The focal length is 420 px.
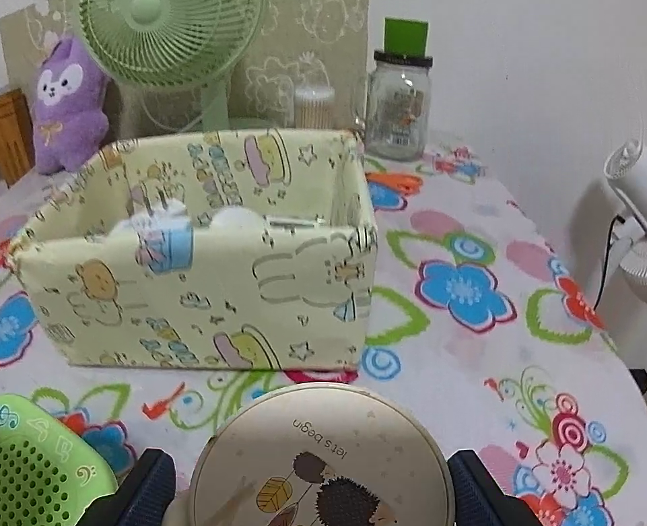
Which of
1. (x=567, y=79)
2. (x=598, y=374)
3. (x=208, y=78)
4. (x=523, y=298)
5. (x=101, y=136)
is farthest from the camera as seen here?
(x=567, y=79)

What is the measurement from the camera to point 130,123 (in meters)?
0.607

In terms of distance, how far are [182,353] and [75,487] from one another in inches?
4.90

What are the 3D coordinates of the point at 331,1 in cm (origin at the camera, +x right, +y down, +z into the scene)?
(1.5, -39.0, 52.2)

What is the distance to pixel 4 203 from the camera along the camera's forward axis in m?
0.468

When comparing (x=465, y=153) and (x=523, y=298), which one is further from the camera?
(x=465, y=153)

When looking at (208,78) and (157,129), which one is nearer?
(208,78)

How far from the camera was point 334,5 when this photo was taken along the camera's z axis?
0.526 meters

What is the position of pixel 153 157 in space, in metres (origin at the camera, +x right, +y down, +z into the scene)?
(-0.131, -0.088, 0.303)

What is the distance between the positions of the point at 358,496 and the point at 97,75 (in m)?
0.621

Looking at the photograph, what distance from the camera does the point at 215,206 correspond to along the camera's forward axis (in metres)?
0.327

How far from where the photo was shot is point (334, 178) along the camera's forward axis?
320mm

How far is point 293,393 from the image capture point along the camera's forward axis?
0.119m

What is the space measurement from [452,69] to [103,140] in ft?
1.883

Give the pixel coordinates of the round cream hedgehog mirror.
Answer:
(319, 512)

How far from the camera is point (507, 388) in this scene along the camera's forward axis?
23.3 cm

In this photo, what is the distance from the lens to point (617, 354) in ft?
0.854

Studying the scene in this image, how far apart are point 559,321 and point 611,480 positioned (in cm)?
13.6
